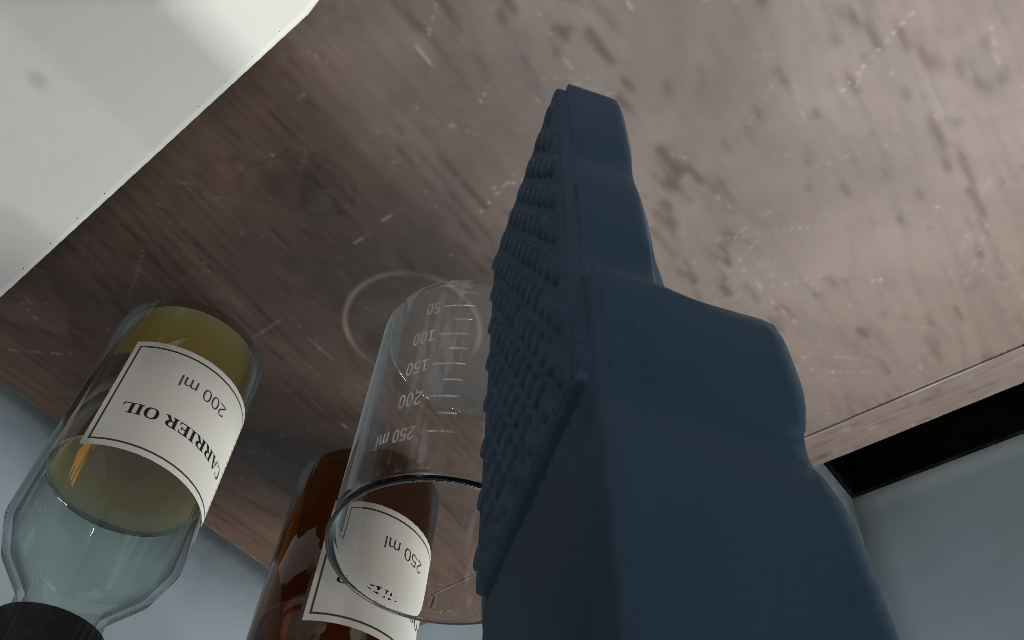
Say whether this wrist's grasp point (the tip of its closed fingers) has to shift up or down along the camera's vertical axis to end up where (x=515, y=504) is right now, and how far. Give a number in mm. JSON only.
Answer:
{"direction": "down", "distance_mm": 39}

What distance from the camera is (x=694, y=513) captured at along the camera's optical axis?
0.07 meters

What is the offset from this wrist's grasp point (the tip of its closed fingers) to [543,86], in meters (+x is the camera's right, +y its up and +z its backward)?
(0.009, 0.049, -0.144)

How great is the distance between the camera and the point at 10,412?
395 millimetres

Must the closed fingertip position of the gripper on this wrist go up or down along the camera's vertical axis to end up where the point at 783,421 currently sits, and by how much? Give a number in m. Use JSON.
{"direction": "down", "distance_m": 0.030}

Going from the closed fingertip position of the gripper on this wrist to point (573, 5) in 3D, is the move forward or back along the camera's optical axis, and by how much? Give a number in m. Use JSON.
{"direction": "forward", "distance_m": 0.128}

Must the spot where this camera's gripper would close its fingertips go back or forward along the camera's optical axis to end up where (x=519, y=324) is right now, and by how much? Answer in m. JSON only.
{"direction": "back", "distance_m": 0.034}

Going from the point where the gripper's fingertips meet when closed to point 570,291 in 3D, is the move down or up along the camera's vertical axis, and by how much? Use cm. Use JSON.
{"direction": "down", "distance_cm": 1.9}

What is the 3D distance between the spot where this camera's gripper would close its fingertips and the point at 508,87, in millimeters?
154

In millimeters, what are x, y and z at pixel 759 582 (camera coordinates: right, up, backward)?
(16, -17, -62)

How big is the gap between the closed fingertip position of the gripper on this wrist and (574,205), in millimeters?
40

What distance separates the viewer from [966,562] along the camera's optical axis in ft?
4.24

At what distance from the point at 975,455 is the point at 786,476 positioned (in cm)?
148.7

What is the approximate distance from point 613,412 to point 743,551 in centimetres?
1.5

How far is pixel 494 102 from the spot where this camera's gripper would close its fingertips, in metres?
0.16

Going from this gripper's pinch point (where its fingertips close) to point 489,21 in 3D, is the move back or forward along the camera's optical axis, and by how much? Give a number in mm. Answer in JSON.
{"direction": "forward", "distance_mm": 133}

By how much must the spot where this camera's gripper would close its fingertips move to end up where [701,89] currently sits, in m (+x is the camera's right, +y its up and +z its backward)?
(0.056, 0.048, -0.141)

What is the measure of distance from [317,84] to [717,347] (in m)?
0.23

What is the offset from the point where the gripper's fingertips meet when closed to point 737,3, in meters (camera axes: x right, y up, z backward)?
(0.063, 0.068, -0.124)

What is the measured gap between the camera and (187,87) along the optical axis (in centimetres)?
27.7
